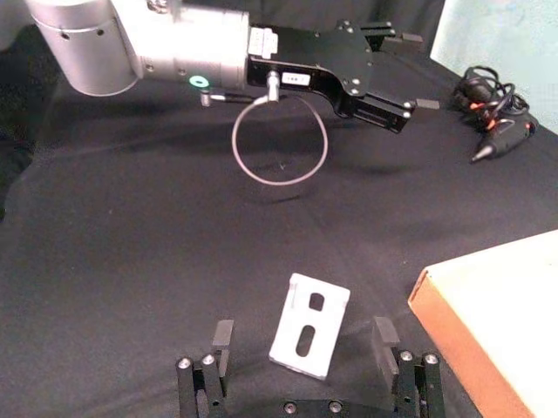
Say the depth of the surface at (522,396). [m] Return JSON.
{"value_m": 0.163}

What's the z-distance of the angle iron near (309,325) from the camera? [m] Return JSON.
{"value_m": 0.222}

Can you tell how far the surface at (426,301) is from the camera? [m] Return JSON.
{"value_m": 0.218}

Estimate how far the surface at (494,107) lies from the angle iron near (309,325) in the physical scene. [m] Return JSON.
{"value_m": 0.343}

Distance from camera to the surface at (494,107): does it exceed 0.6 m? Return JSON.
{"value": false}

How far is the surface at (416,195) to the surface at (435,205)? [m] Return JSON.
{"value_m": 0.020}

